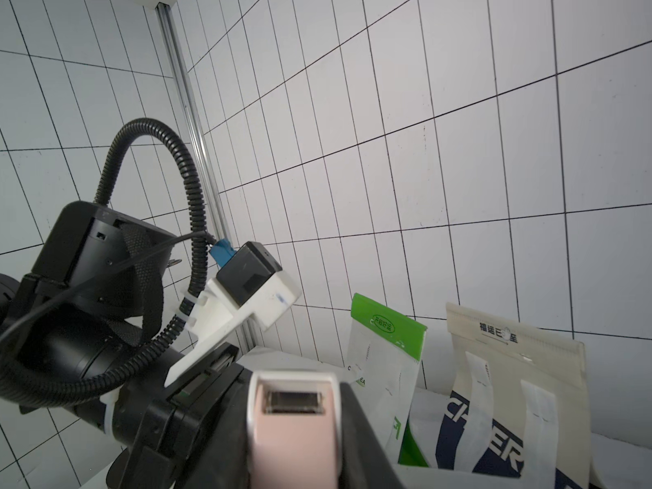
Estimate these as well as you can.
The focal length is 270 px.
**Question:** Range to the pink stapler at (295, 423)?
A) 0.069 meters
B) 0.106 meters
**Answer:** A)

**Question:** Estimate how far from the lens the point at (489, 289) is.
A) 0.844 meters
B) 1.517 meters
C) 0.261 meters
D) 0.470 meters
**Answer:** D)

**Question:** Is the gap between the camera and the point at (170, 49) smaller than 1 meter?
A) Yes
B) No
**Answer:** A)

